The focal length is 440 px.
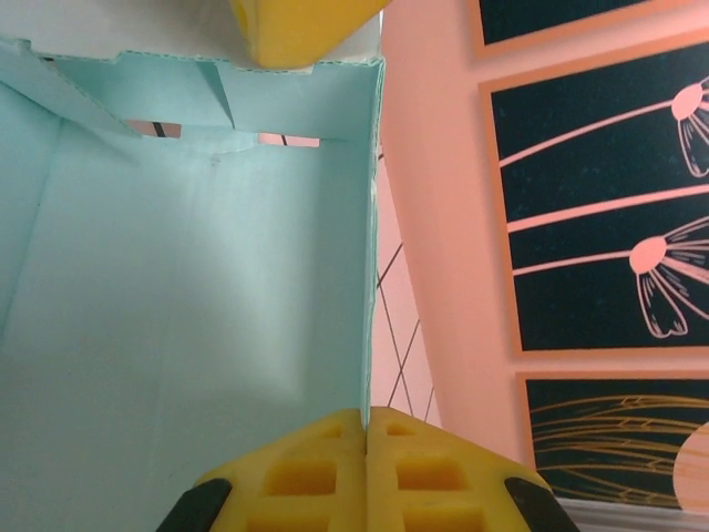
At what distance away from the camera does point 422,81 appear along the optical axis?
0.45 metres

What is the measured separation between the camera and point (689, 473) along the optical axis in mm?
542

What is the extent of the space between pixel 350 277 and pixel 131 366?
0.07 metres

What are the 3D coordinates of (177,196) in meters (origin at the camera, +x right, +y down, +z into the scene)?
(-0.054, -0.023, 0.134)

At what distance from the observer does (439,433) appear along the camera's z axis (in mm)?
77

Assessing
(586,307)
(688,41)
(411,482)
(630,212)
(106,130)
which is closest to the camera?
(411,482)

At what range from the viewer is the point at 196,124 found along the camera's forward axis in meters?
0.14

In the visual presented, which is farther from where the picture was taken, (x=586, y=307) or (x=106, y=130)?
(x=586, y=307)

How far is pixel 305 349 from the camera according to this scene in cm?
12.9

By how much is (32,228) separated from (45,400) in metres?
0.05

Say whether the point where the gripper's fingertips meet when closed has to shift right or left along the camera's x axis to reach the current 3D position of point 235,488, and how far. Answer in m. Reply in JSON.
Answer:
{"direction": "left", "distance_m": 0.019}

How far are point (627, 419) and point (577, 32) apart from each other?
1.466ft

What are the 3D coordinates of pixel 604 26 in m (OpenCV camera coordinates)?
(0.222, -0.217, 0.385)

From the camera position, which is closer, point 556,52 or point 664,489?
point 556,52

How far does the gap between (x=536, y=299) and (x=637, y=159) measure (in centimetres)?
17.9

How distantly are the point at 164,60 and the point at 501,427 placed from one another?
24.18 inches

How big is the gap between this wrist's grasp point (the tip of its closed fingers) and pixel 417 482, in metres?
0.02

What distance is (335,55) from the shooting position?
10.2cm

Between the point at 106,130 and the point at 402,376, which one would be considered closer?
the point at 106,130

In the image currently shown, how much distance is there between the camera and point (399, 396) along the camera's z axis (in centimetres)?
43.2

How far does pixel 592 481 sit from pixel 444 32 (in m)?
0.60

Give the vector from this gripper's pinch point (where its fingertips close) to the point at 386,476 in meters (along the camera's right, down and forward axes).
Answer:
(0.003, -0.004, -0.029)

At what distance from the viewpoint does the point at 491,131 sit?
1.470ft

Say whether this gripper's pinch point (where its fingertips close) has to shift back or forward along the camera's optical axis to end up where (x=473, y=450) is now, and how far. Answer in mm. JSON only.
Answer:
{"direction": "back", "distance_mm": 23}

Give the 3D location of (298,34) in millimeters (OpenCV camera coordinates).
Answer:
(-11, -45, 83)

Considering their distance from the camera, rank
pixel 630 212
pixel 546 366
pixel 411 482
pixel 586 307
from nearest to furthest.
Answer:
pixel 411 482, pixel 630 212, pixel 586 307, pixel 546 366

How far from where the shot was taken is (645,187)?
428mm
